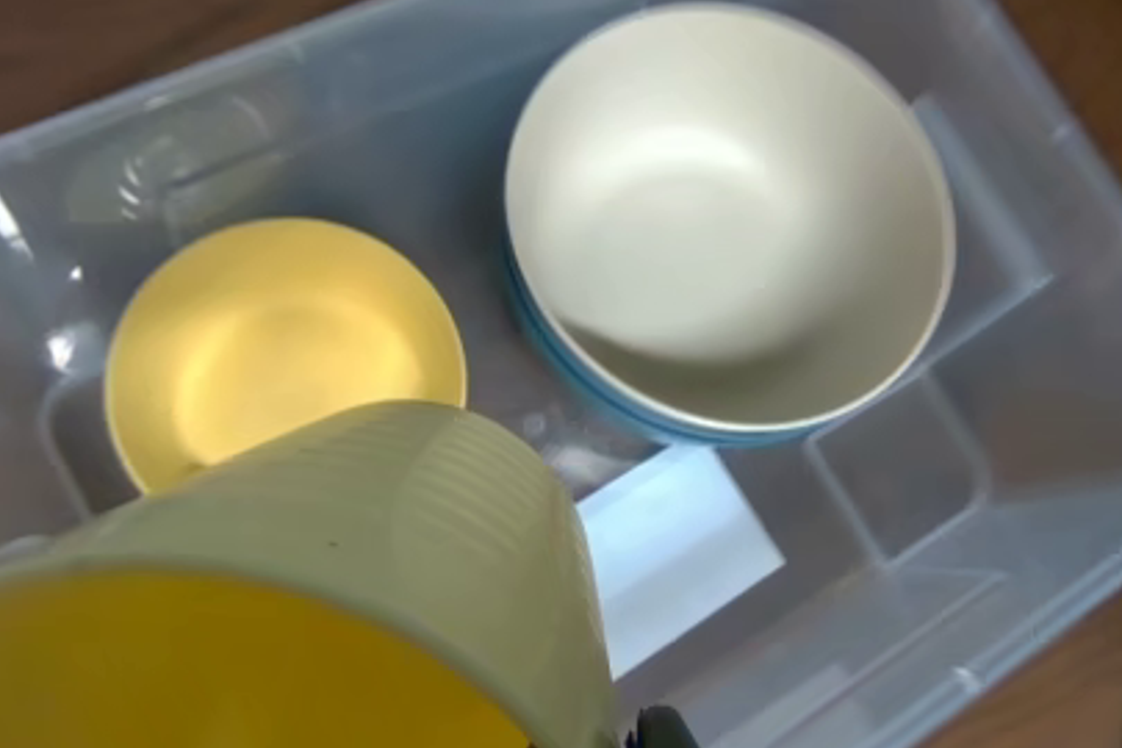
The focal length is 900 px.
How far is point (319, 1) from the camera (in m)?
0.420
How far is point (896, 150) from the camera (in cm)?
33.9
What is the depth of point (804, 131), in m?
0.355
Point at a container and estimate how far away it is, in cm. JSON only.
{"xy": [959, 516], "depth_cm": 42.9}
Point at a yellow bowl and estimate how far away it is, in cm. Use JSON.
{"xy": [289, 325], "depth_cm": 34.0}
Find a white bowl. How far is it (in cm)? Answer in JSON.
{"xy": [732, 228], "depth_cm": 37.7}
